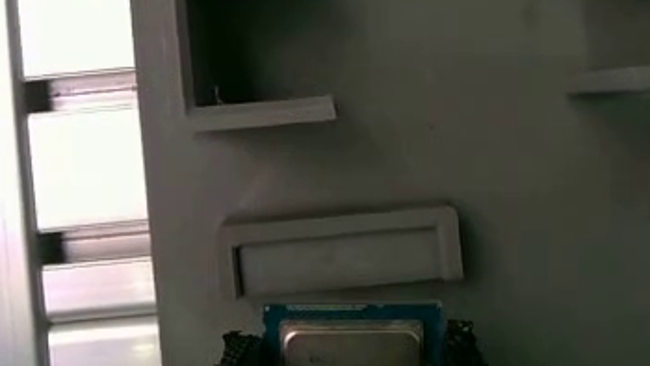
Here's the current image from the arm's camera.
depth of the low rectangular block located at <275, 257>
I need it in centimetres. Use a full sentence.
In this image, the depth of the low rectangular block located at <275, 257> is roughly 17.6 centimetres.
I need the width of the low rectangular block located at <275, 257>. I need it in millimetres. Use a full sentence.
The breadth of the low rectangular block located at <275, 257> is about 17 millimetres.
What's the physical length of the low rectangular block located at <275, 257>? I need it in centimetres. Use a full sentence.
From one end to the other, the low rectangular block located at <275, 257> is roughly 5.7 centimetres.
